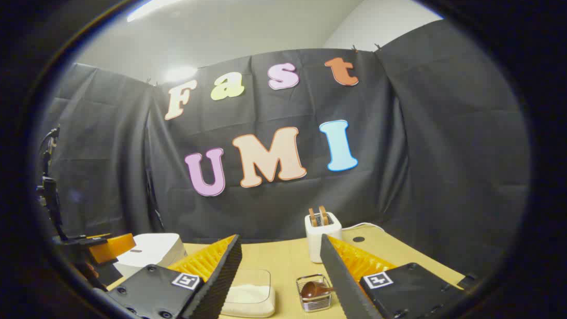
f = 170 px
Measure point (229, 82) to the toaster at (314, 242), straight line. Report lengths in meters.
1.129m.
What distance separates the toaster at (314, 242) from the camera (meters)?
0.491m.
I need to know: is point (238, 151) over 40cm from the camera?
Yes.
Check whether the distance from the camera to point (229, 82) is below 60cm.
No.
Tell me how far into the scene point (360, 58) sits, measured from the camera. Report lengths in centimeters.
95.6cm.
